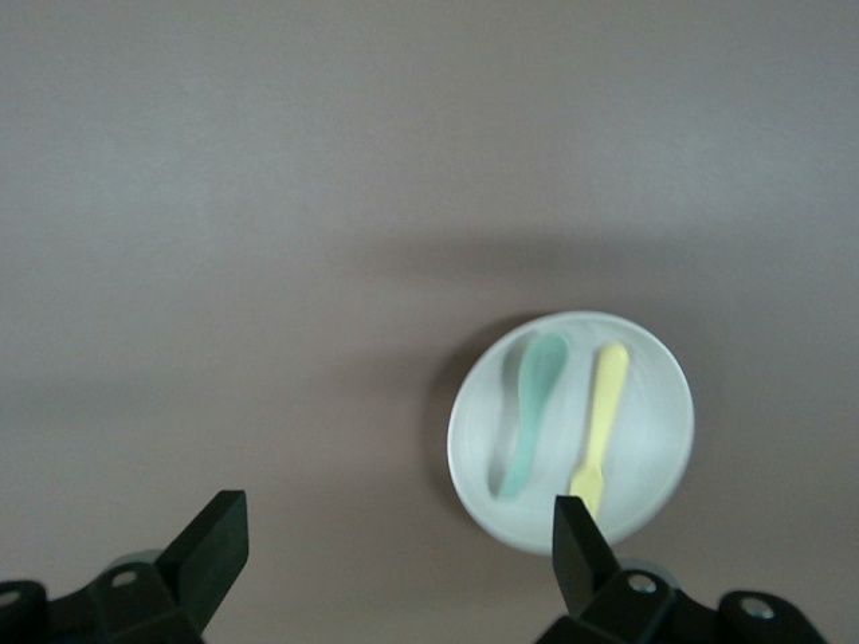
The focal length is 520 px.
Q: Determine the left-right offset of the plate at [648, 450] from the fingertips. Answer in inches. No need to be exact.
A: Something like 8 inches right.
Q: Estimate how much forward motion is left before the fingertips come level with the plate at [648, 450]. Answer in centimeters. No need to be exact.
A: It's 27 centimeters.
